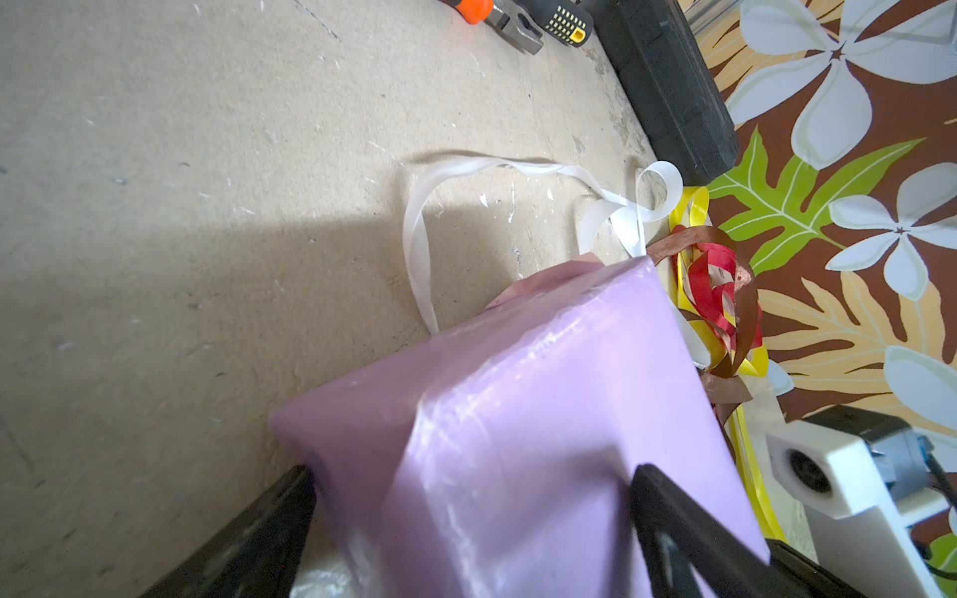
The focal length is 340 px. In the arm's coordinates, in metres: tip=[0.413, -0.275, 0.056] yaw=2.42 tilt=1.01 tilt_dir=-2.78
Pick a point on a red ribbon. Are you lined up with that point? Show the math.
Red ribbon: pixel (707, 290)
Going straight down, the gripper lands at: (476, 485)
Offset right in the picture ≈ 0.362 m
Offset up in the picture ≈ 0.159 m
Picture right, in the arm's axes = (cos(yaw), sin(yaw)) = (cos(2.42), sin(2.42)) = (-0.751, 0.661)
Picture up, in the arm's axes = (-sin(yaw), cos(yaw)) = (-0.661, -0.751)
Move = offset right × picture right + offset up × picture up = 0.362 × (-0.751, 0.661) + 0.159 × (-0.661, -0.751) = (-0.377, 0.120) m
New position = tip + move = (0.413, -0.275) + (-0.377, 0.120) = (0.036, -0.155) m
Length of the move = √((-0.377)² + 0.120²) = 0.396 m
Lined up (within 0.02 m)? 0.396 ≥ 0.02, so no
